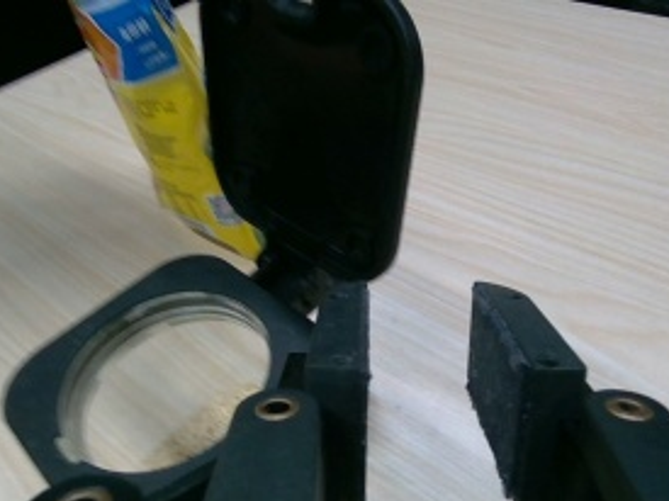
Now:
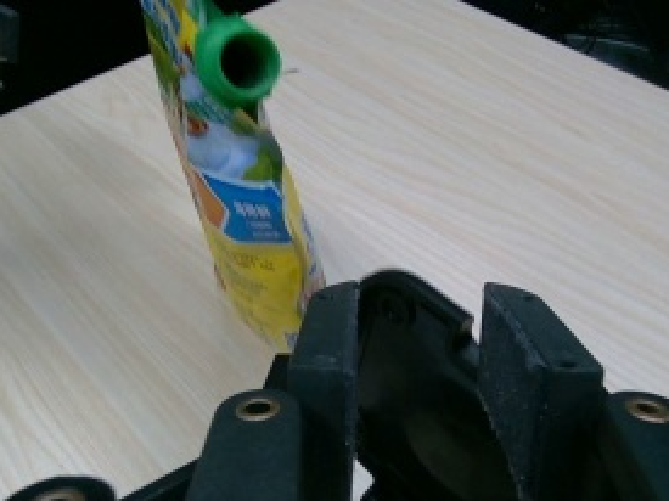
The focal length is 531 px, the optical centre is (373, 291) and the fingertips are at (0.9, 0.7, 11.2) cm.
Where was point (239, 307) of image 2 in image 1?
[165, 189]
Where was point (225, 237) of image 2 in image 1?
[126, 86]
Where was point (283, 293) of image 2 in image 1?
[191, 137]
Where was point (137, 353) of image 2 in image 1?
[82, 267]
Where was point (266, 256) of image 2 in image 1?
[165, 95]
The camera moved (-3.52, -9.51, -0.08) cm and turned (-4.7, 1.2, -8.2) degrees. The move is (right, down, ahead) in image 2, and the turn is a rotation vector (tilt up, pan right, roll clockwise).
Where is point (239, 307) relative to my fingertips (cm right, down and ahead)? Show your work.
Match in image 1: (165, 189)
Lens distortion: small
With the camera's turn undone = (165, 189) rotated by (4.7, -1.2, 8.2) degrees = (168, 111)
Parallax in y = 111 - 307 = -196 px
Pixels from centre = 111 - 291 = -180 px
Depth = (focal length · move down - pixels from centre · move ahead) / parallax = (531 · (-9.51) - (-180) · (-0.08)) / (-196) = (-5049.81 - 14.4) / (-196) = -5064.21 / (-196) = 25.8 cm
Right of the camera = (x - centre x) · depth / focal length = (239 - 373) · 25.8 / 531 = -6.5 cm
Down from the camera = (y - centre y) · depth / focal length = (307 - 291) · 25.8 / 531 = 0.8 cm
Offset = (right, down, depth) - fingertips = (-6.5, 0.8, 25.8) - (0.9, 0.7, 11.2) = (-7.4, 0.1, 14.6) cm
Would the fingertips close on that exact spot? no
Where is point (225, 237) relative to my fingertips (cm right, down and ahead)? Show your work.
Match in image 1: (126, 86)
Lens distortion: small
With the camera's turn undone = (126, 86) rotated by (4.7, -1.2, 8.2) degrees = (139, -4)
Parallax in y = -4 - 237 = -241 px
Pixels from centre = -4 - 291 = -295 px
Depth = (focal length · move down - pixels from centre · move ahead) / parallax = (531 · (-9.51) - (-295) · (-0.08)) / (-241) = (-5049.81 - 23.6) / (-241) = -5073.41 / (-241) = 21.1 cm
Right of the camera = (x - centre x) · depth / focal length = (225 - 373) · 21.1 / 531 = -5.9 cm
Down from the camera = (y - centre y) · depth / focal length = (237 - 291) · 21.1 / 531 = -2.1 cm
Offset = (right, down, depth) - fingertips = (-5.9, -2.1, 21.1) - (0.9, 0.7, 11.2) = (-6.8, -2.8, 9.9) cm
Would the fingertips close on that exact spot? no
